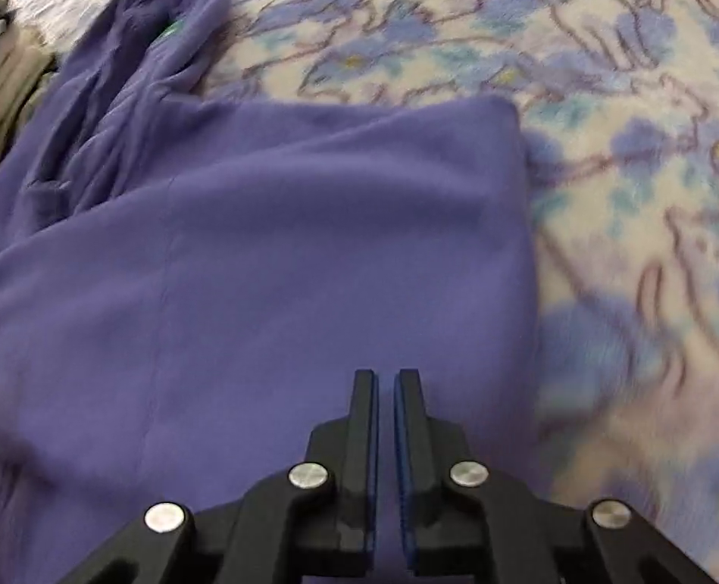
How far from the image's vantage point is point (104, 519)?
0.161 metres

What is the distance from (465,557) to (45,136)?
0.411m

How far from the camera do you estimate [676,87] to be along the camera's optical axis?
0.594ft

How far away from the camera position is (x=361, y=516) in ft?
0.229

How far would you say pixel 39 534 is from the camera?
0.564 feet

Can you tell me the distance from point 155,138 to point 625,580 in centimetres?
28.5

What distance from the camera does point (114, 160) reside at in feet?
0.818

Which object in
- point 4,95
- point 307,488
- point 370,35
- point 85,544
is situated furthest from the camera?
point 4,95

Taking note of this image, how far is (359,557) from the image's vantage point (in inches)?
2.51

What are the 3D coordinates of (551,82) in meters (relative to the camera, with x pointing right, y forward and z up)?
(0.099, 0.208, 0.108)

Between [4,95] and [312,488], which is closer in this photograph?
[312,488]

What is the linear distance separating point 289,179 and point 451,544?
0.554ft

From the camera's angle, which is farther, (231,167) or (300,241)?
(231,167)

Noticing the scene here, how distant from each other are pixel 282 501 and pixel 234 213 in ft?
0.518

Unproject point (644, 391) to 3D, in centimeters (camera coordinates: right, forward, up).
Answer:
(9.6, 13.5, -3.6)

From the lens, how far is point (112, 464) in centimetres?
16.4

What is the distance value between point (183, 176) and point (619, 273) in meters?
0.205

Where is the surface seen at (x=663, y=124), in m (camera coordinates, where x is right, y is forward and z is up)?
(0.144, 0.175, 0.078)

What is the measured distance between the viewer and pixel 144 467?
6.29 inches

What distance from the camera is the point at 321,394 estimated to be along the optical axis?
156mm

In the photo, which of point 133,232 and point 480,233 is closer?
point 480,233

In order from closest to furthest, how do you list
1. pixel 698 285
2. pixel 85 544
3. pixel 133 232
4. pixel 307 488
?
pixel 307 488
pixel 698 285
pixel 85 544
pixel 133 232

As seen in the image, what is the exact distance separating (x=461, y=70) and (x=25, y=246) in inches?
11.39
